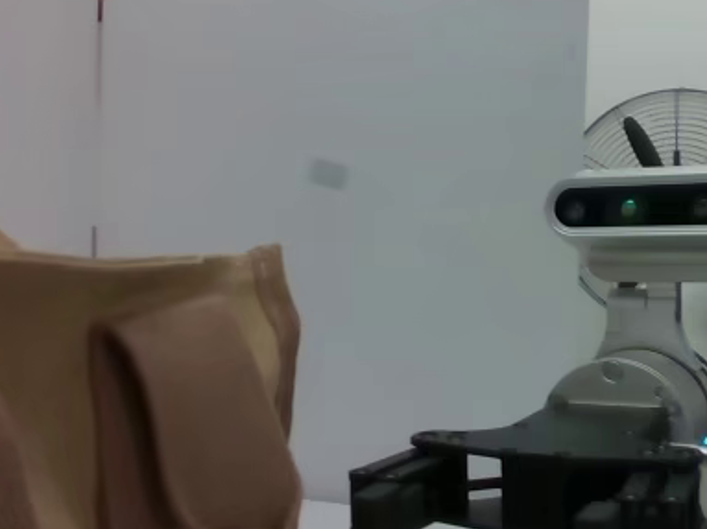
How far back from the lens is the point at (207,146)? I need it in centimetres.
97.9
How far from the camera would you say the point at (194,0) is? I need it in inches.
38.4
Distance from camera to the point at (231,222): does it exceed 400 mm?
Yep.
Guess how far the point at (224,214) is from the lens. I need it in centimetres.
97.8
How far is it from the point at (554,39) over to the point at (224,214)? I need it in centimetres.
31.7
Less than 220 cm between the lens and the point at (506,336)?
Yep.
